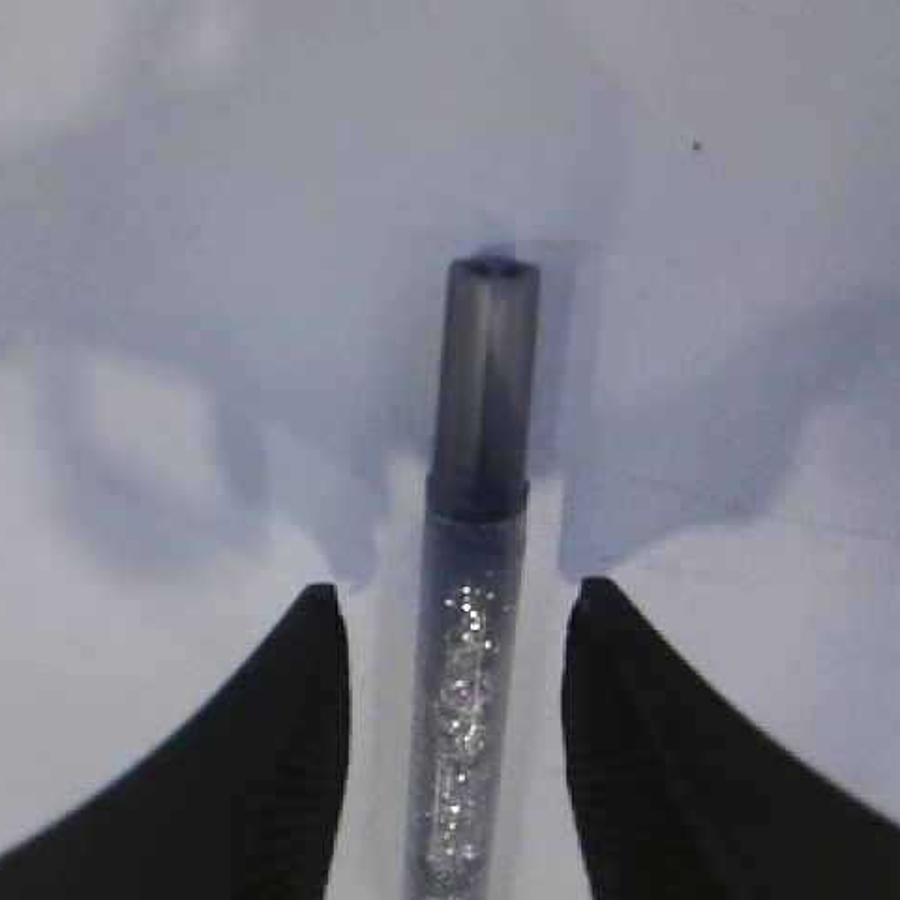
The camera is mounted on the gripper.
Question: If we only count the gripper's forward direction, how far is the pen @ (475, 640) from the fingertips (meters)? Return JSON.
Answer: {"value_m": 0.005}

